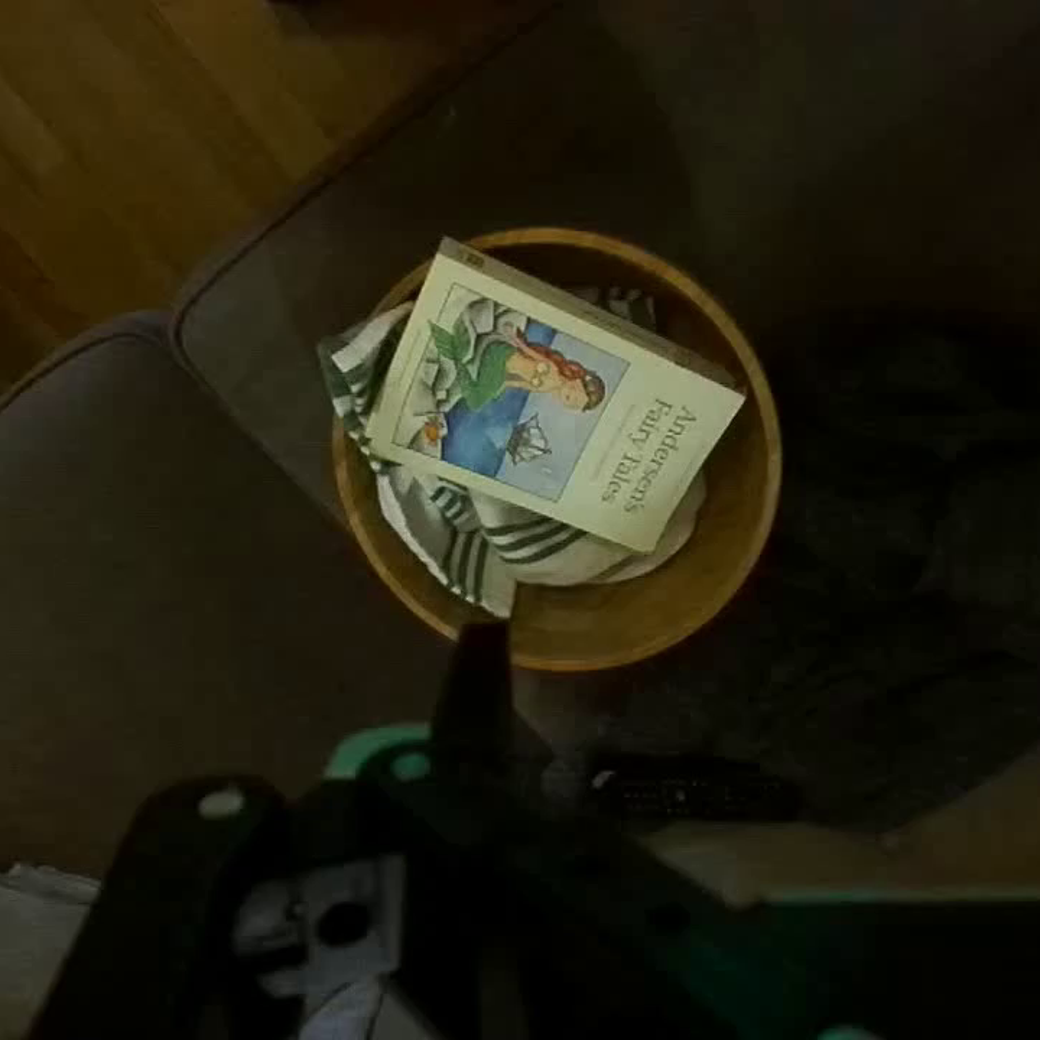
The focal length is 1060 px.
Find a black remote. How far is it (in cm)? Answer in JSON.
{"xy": [692, 792], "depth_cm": 87.1}
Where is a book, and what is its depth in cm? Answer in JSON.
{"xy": [555, 397], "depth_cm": 63.5}
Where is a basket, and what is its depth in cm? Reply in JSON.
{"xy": [766, 462], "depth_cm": 63.2}
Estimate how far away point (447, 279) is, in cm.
59.5
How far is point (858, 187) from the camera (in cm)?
71.0
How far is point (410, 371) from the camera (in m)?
0.62
